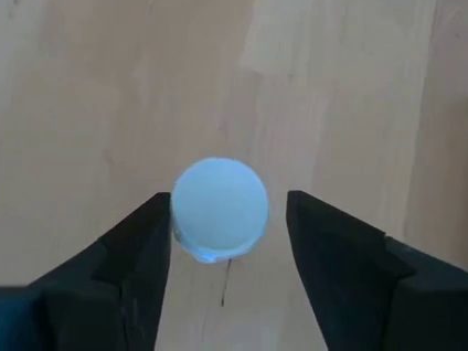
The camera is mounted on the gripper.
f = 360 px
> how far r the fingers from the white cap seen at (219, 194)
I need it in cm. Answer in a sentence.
The gap from the gripper tips to the white cap seen at (219, 194) is around 1.7 cm.
